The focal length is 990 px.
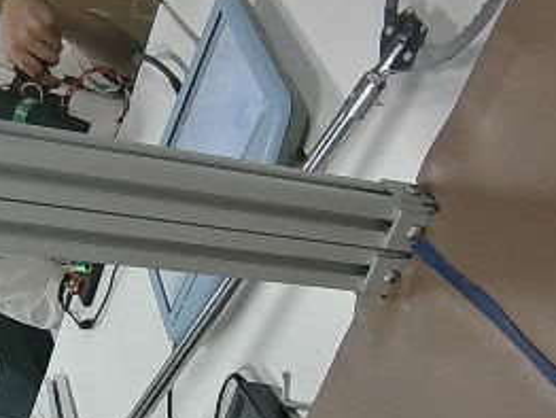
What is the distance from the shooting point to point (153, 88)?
1.175 meters

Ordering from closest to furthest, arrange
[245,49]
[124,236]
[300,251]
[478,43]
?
[124,236] → [300,251] → [478,43] → [245,49]

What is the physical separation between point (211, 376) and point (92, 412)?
12.90 inches

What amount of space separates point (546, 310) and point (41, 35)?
35.96 inches

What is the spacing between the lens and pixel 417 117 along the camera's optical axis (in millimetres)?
748

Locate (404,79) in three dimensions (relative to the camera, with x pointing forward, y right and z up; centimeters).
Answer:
(76.6, 9.1, 9.4)

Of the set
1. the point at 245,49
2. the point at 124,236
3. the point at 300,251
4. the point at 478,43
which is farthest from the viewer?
the point at 245,49

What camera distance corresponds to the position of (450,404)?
558 millimetres

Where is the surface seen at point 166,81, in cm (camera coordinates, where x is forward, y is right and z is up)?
(115.3, -12.9, 14.7)

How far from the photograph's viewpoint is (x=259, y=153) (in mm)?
870

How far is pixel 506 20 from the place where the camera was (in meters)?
0.567

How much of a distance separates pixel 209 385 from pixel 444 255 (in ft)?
1.442

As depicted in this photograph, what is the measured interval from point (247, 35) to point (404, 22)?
0.702 feet

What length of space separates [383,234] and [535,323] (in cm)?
10.3

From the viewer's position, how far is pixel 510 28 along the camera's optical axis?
1.847ft

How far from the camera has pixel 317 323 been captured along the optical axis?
32.04 inches

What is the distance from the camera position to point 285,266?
563 mm

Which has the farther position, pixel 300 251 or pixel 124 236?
pixel 300 251

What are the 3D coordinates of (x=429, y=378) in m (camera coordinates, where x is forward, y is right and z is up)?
(0.576, 0.086, -0.097)

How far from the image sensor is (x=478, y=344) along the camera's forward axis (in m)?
0.547

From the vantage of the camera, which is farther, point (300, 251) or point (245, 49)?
point (245, 49)

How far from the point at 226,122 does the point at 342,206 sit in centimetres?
39.9

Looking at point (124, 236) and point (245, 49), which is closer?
point (124, 236)
